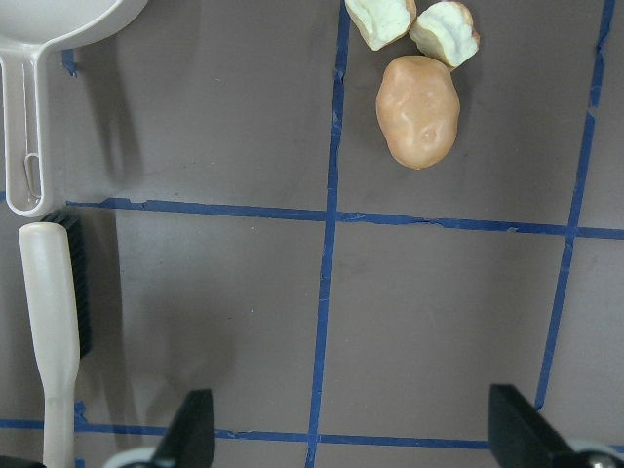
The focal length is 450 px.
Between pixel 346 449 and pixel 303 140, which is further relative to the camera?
pixel 346 449

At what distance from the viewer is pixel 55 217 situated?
0.424m

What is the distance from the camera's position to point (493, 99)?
1.362 feet

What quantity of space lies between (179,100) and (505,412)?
372mm

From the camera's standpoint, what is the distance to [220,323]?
0.452m

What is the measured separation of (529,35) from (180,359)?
1.480ft

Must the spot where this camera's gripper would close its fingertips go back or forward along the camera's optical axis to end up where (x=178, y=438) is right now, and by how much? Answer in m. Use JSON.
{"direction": "back", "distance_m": 0.044}

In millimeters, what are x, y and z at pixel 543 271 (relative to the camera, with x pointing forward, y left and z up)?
(449, -227, -37)

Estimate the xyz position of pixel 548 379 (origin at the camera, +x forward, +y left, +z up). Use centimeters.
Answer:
(47.3, -24.5, -15.2)

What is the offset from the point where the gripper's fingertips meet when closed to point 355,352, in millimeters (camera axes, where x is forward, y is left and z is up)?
(301, -30, -63)

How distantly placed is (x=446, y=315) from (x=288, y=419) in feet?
0.645

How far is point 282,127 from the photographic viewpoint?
41.6 centimetres

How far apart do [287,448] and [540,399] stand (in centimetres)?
27.3

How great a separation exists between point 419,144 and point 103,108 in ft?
0.925

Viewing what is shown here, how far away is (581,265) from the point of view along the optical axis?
44.9 centimetres

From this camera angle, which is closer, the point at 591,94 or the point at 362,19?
the point at 362,19

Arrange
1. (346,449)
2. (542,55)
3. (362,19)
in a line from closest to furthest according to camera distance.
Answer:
(362,19), (542,55), (346,449)

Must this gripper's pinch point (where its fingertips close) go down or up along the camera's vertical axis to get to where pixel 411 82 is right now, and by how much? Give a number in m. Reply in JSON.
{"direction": "up", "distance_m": 0.179}

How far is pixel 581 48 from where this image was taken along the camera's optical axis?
40.7 cm

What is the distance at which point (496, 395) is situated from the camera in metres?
0.139

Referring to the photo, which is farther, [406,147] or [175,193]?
[175,193]

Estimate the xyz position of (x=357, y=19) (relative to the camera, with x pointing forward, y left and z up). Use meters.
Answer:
(0.374, -0.036, 0.177)

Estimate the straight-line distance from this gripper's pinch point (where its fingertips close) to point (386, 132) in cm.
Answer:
26.9

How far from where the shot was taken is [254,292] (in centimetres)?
44.7

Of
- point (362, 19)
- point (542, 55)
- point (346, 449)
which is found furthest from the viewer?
point (346, 449)

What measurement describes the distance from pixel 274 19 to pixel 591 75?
0.292 meters

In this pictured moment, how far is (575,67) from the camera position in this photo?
0.411 meters
